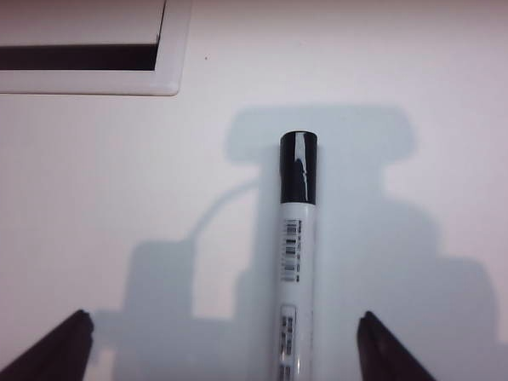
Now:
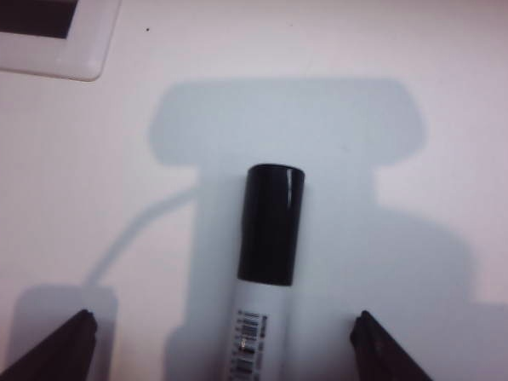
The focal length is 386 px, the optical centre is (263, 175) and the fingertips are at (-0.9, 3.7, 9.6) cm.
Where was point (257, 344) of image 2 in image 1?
[297, 237]
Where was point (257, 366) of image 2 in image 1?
[298, 249]
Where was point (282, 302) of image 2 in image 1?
[310, 213]
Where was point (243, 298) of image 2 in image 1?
[285, 213]
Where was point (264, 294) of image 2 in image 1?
[298, 209]
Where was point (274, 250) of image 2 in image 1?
[302, 183]
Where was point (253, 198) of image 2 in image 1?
[285, 153]
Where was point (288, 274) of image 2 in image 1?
[312, 197]
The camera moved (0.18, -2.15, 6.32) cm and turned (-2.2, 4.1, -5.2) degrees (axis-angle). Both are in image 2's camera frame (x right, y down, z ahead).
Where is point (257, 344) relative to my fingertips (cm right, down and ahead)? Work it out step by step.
In image 1: (297, 237)
Lens distortion: small
Corrected for the turn = (297, 237) rotated by (2.2, -4.1, 5.2) degrees = (264, 223)
Disparity in y = 223 − 344 = -121 px
Pixels from centre = 223 − 175 = 48 px
Depth = (focal length × move down − pixels from centre × move ahead) / disparity = (386 × (-2.15) − 48 × 6.32) / (-121) = (-829.9 − 303.36) / (-121) = -1133.26 / (-121) = 9.4 cm
Right of the camera = (x − centre x) × depth / focal length = (257 − 263) × 9.4 / 386 = -0.1 cm
Down from the camera = (y − centre y) × depth / focal length = (344 − 175) × 9.4 / 386 = 4.1 cm
From the fingertips = (right, down, depth) − fingertips = (-0.1, 4.1, 9.4) − (-0.9, 3.7, 9.6) = (0.8, 0.4, -0.2) cm
Between the fingers? yes
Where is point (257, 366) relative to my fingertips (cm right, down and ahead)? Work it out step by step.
In image 1: (298, 249)
Lens distortion: small
Corrected for the turn = (298, 249) rotated by (2.2, -4.1, 5.2) degrees = (264, 235)
Disparity in y = 235 − 366 = -131 px
Pixels from centre = 235 − 175 = 60 px
Depth = (focal length × move down − pixels from centre × move ahead) / disparity = (386 × (-2.15) − 60 × 6.32) / (-131) = (-829.9 − 379.2) / (-131) = -1209.1 / (-131) = 9.2 cm
Right of the camera = (x − centre x) × depth / focal length = (257 − 263) × 9.2 / 386 = -0.1 cm
Down from the camera = (y − centre y) × depth / focal length = (366 − 175) × 9.2 / 386 = 4.6 cm
From the fingertips = (right, down, depth) − fingertips = (-0.1, 4.6, 9.2) − (-0.9, 3.7, 9.6) = (0.8, 0.9, -0.4) cm
Between the fingers? yes
